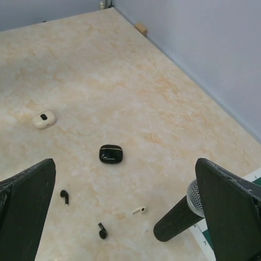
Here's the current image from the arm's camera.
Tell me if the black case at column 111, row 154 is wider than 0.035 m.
Yes.

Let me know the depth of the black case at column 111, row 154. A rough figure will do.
0.52 m.

